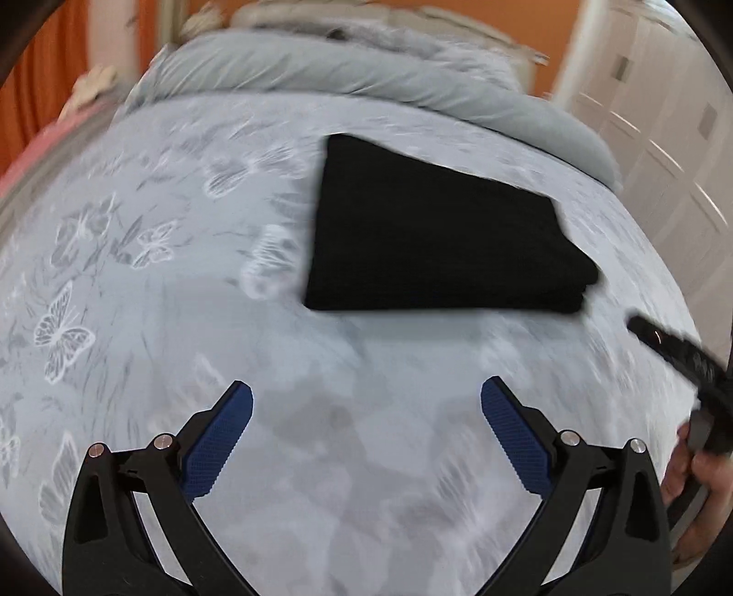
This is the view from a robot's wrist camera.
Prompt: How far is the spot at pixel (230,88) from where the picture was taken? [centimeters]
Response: 59.2 cm.

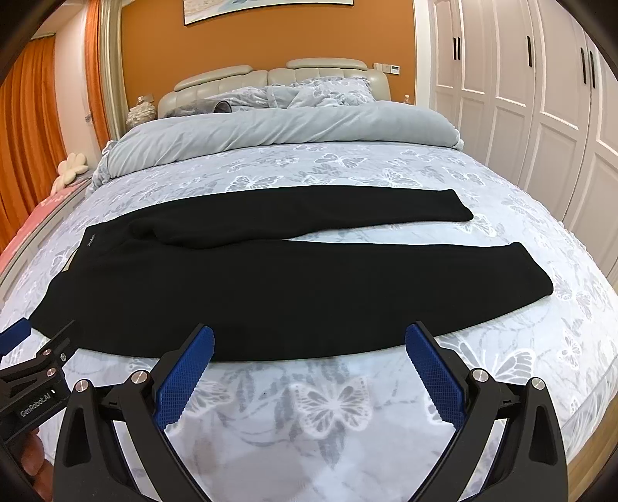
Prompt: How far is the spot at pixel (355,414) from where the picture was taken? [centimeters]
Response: 16.8 cm.

